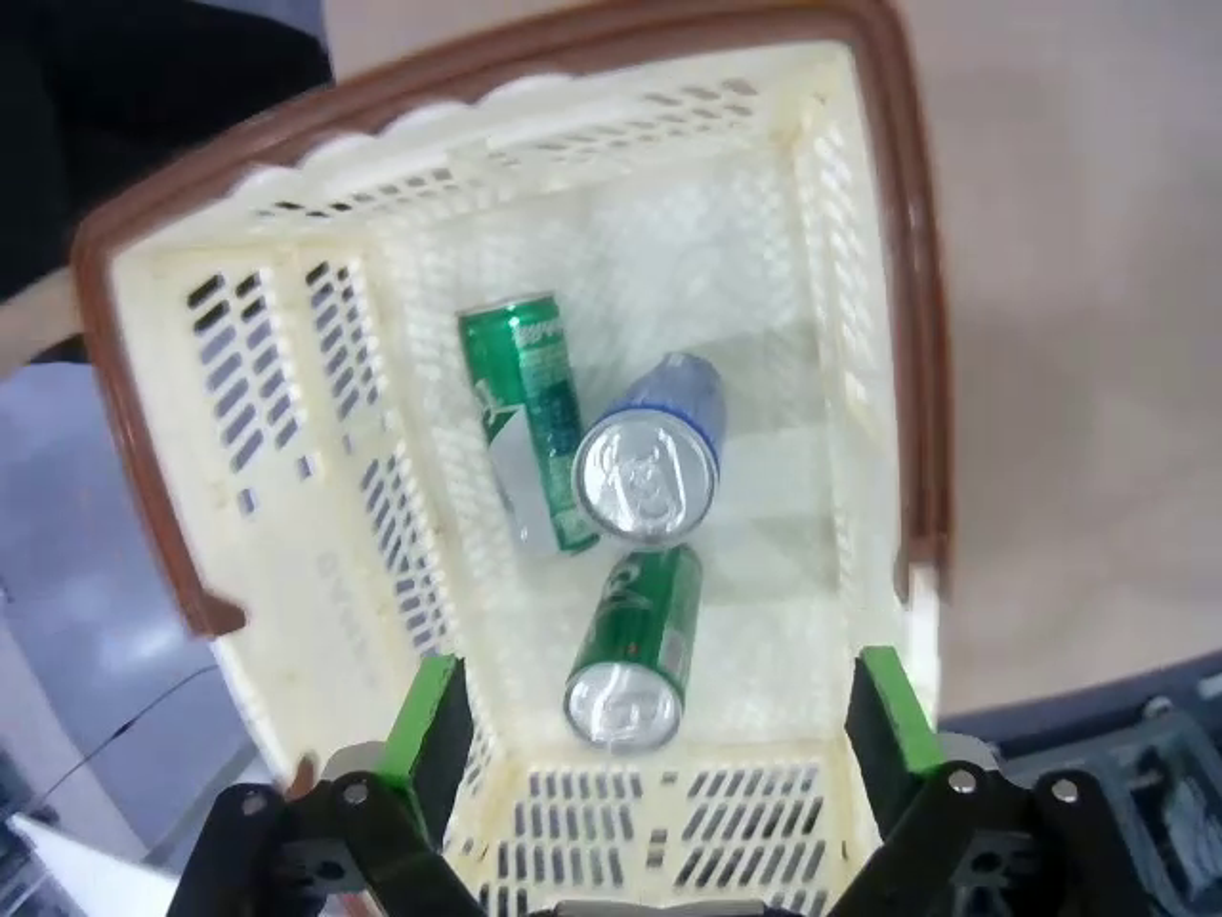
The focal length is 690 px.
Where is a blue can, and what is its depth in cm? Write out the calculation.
Position in the image: (646, 469)
Opposite edges: (613, 404), (711, 501)
Size in the image = sqrt((711 - 613)^2 + (501 - 404)^2) = 138 px
Actual size: about 4.8 cm
Depth = focal length * actual size / size in the image = 690 * 4.8 / 138 = 24.0 cm
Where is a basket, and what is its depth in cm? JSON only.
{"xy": [701, 170], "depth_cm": 31.8}
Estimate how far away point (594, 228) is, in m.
0.34
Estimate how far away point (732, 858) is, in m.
0.34
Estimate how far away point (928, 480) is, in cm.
15.1
